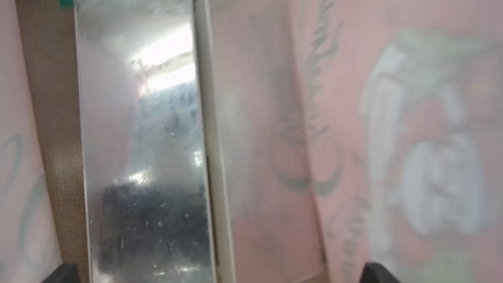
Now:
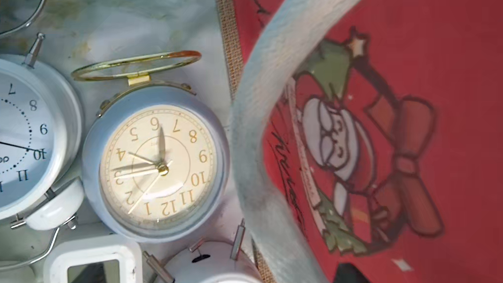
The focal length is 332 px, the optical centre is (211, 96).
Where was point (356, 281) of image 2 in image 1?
on the gripper
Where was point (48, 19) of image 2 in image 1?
out of view
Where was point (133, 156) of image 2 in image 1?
out of view
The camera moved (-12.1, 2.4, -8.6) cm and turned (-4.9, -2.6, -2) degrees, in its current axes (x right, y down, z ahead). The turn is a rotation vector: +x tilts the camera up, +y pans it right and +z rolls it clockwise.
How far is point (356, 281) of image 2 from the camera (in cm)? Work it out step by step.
Match in image 1: it moves with the camera, so can't triangulate
Estimated depth ≈ 8.0 cm
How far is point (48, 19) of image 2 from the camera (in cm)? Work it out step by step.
Match in image 1: out of view, so can't triangulate
Estimated depth ≈ 21.3 cm
